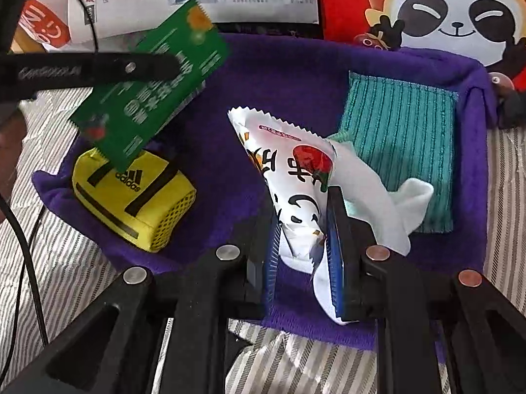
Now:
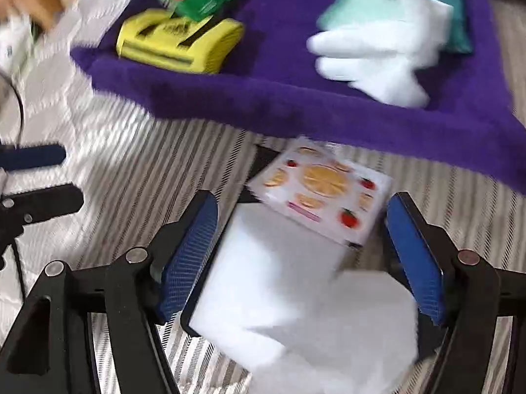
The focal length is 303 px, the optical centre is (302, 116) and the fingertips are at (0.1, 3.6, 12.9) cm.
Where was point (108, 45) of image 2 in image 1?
[66, 178]
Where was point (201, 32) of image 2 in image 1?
[150, 192]
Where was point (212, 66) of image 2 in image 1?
[161, 240]
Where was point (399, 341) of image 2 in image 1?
out of view
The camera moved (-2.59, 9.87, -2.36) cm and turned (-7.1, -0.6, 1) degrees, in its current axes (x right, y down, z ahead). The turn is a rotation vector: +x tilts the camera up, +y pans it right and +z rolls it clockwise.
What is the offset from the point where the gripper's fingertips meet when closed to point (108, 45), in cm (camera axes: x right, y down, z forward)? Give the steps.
Match in image 1: (66, 178)
Lens distortion: too large to triangulate
Depth ≈ 23.4 cm
Right of the camera ≈ -18.1 cm
Down from the camera ≈ -6.6 cm
Offset = (right, down, depth) − fingertips = (-18.1, -6.6, 23.4) − (0.1, 3.6, 12.9) = (-18.2, -10.2, 10.5) cm
Between the fingers? no
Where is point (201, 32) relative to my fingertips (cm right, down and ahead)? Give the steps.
Match in image 1: (150, 192)
Lens distortion: too large to triangulate
Depth ≈ 22.4 cm
Right of the camera ≈ -8.0 cm
Down from the camera ≈ -6.7 cm
Offset = (right, down, depth) − fingertips = (-8.0, -6.7, 22.4) − (0.1, 3.6, 12.9) = (-8.1, -10.3, 9.5) cm
Between the fingers? no
